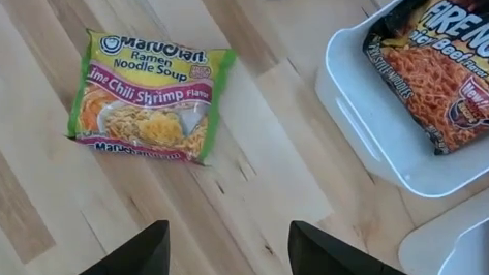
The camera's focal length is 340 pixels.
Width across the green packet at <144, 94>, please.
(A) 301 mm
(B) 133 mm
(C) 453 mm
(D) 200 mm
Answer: B
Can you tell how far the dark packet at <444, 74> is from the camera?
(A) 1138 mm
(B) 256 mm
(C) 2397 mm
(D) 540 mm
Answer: B
